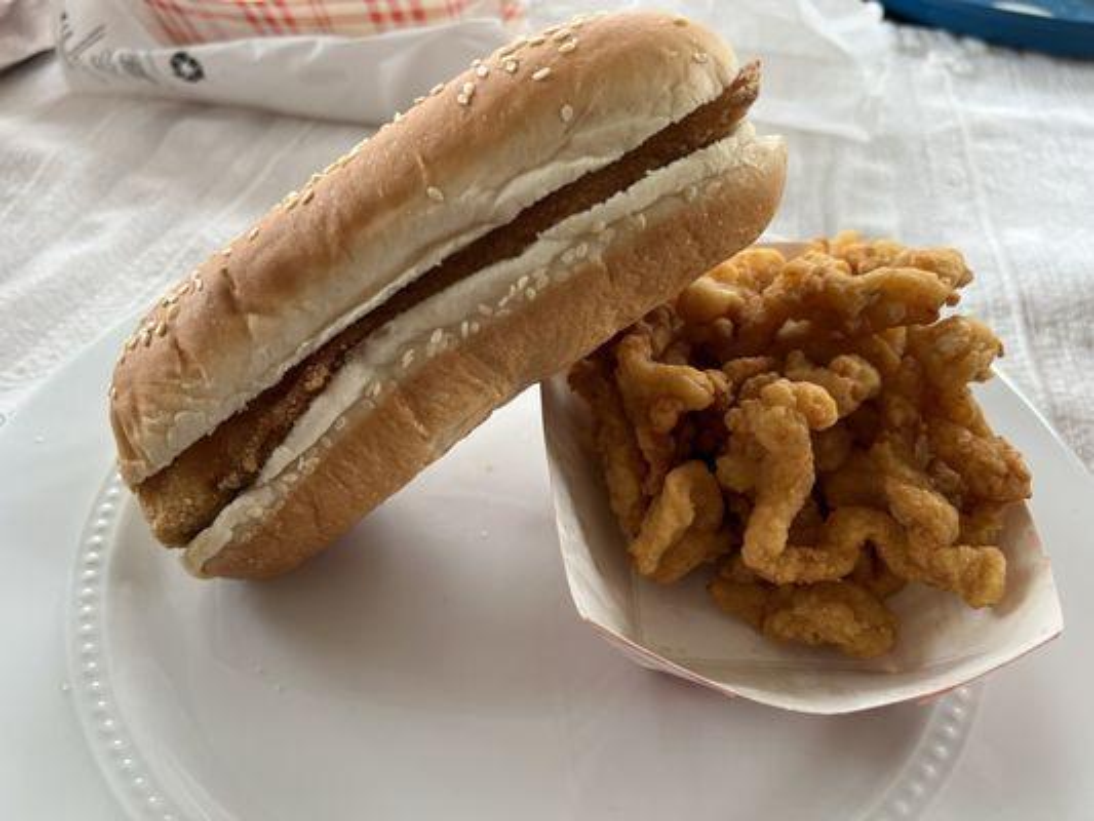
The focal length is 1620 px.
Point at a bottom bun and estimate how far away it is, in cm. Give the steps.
Pixel: (489, 370)
Edge pixels: (202, 575), (785, 161)
Size in the image = √((785 − 202)² + (575 − 161)²) = 715 px
True size ≈ 16.0 cm
Depth = focal length × true size ÷ size in the image = 1620 × 16.0 ÷ 715 = 36.3 cm
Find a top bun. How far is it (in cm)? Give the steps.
Pixel: (401, 216)
Edge pixels: (111, 413), (696, 25)
Size in the image = √((696 − 111)² + (413 − 25)²) = 702 px
True size ≈ 15.1 cm
Depth = focal length × true size ÷ size in the image = 1620 × 15.1 ÷ 702 = 34.8 cm
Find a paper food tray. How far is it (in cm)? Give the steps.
Pixel: (752, 655)
Edge pixels: (563, 553), (1043, 643)
Size in the image = √((1043 − 563)² + (643 − 553)²) = 488 px
True size ≈ 10.8 cm
Depth = focal length × true size ÷ size in the image = 1620 × 10.8 ÷ 488 = 35.9 cm
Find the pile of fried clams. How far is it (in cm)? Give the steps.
Pixel: (809, 438)
Edge pixels: (579, 364), (1019, 499)
Size in the image = √((1019 − 579)² + (499 − 364)²) = 460 px
True size ≈ 10.3 cm
Depth = focal length × true size ÷ size in the image = 1620 × 10.3 ÷ 460 = 36.3 cm
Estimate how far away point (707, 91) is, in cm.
35.4
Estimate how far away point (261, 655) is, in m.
0.369
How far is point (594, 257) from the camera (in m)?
0.356
